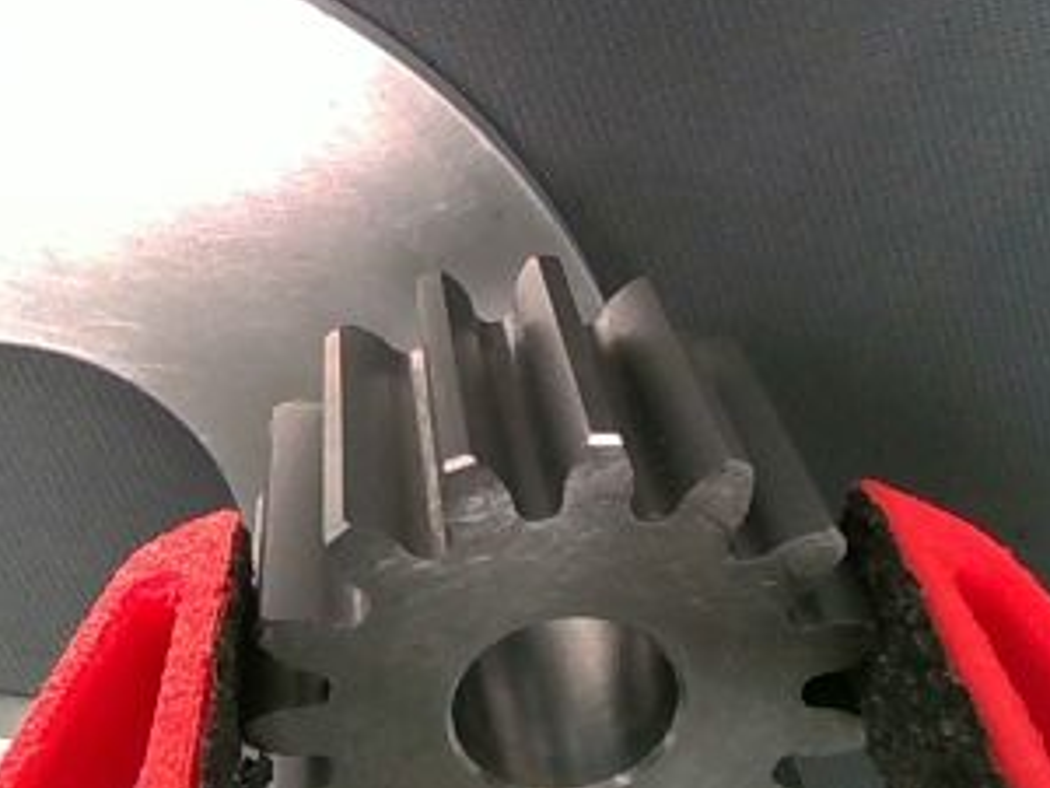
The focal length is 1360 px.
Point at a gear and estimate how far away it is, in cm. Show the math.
Location: (565, 607)
Endpoints: (262, 579), (860, 600)
Size in pixels = √((860 − 262)² + (600 − 579)²) = 598 px
Actual size ≈ 3.9 cm
Distance from the camera = focal length × actual size / size in pixels = 1360 × 3.9 / 598 = 8.9 cm
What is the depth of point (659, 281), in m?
0.139
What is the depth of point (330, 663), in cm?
8.4
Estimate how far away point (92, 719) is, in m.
0.076
